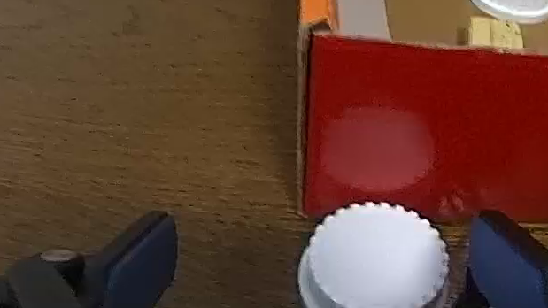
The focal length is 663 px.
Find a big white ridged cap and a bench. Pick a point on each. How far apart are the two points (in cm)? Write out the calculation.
Big white ridged cap: at (372, 287), depth ≈ 16.1 cm
Bench: at (47, 68), depth ≈ 24.4 cm
Difference in the image plane ≈ 13.2 cm
Depth difference = 24.4 - 16.1 = 8.3 cm
Distance = √(difference in the image plane² + depth difference²) = √(13.2² + 8.3²) = 15.6 cm
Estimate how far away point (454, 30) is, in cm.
27.0
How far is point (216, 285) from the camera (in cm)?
17.8
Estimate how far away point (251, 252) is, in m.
0.188
